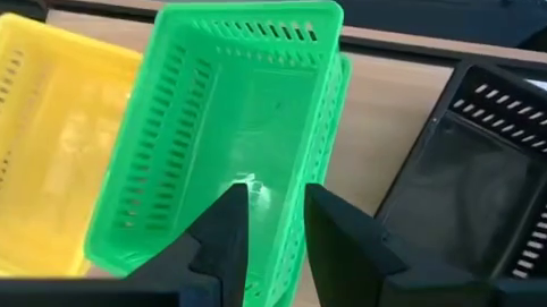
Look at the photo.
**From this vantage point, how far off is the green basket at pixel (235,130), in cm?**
About 26.6 centimeters.

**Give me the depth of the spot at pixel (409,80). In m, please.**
About 0.286 meters.

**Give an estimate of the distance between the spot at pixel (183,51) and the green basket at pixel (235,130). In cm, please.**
About 6.8 centimeters.

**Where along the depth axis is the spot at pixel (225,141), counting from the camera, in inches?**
About 10.4 inches.

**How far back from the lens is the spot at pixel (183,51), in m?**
About 0.231 meters.

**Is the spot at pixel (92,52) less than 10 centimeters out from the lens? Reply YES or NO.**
NO.

